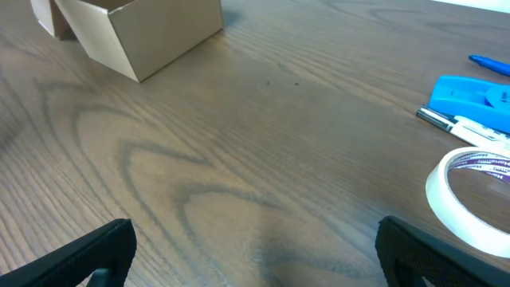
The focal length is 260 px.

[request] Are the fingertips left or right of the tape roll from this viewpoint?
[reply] left
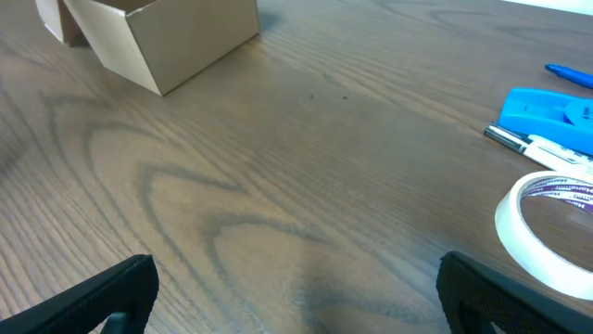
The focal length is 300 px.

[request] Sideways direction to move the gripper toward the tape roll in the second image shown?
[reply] right
